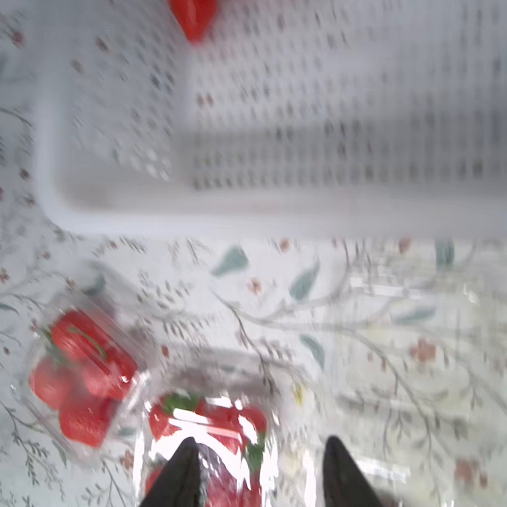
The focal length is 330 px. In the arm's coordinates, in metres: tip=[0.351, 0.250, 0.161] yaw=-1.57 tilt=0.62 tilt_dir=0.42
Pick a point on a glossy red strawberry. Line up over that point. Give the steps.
Glossy red strawberry: pixel (51, 378)
Spot straight below the gripper: (322, 363)
Gap right in the image ≈ -0.210 m
Gap up in the image ≈ -0.018 m
Image right, in the arm's axes = (cos(yaw), sin(yaw)) = (cos(-1.57), sin(-1.57)) = (0.001, -1.000)
Image up, in the arm's axes = (-sin(yaw), cos(yaw)) = (1.000, 0.001)
Move = gap right × image right + gap up × image up = -0.210 × (0.001, -1.000) + (-0.018) × (1.000, 0.001) = (-0.018, 0.210) m
Target = tip + move = (0.351, 0.250) + (-0.018, 0.210) = (0.333, 0.460) m
Distance to move = √((-0.018)² + 0.210²) = 0.211 m
Lined up already (within 0.02 m)? 0.211 ≥ 0.02, so no
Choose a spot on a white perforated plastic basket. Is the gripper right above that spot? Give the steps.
White perforated plastic basket: pixel (365, 106)
Spot straight below the gripper: (322, 363)
Gap right in the image ≈ 0.033 m
Gap up in the image ≈ 0.173 m
Image right, in the arm's axes = (cos(yaw), sin(yaw)) = (cos(-1.57), sin(-1.57)) = (0.001, -1.000)
Image up, in the arm's axes = (-sin(yaw), cos(yaw)) = (1.000, 0.001)
Move = gap right × image right + gap up × image up = 0.033 × (0.001, -1.000) + 0.173 × (1.000, 0.001) = (0.173, -0.033) m
Target = tip + move = (0.351, 0.250) + (0.173, -0.033) = (0.524, 0.217) m
Distance to move = √(0.173² + (-0.033)²) = 0.176 m
Lined up (within 0.02 m)? 0.176 ≥ 0.02, so no
